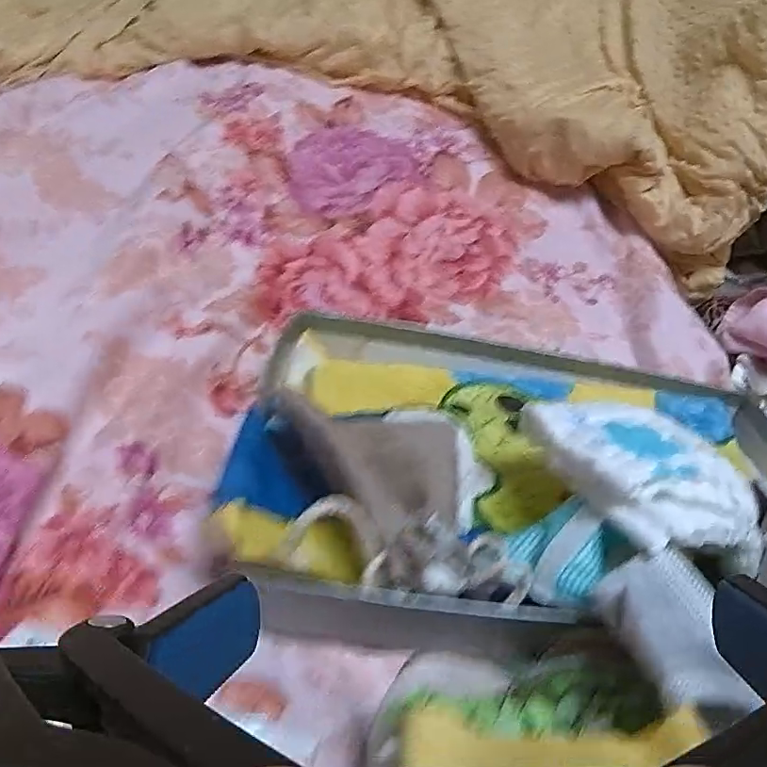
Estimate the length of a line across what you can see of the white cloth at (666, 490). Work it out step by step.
Physical size ≈ 12.1 cm
Endpoints: (560, 402), (736, 548)
Size in pixels = sqrt((736 - 560)^2 + (548 - 402)^2) = 229 px
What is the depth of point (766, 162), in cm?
71.1
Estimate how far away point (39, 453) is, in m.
0.255
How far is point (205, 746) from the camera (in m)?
0.065
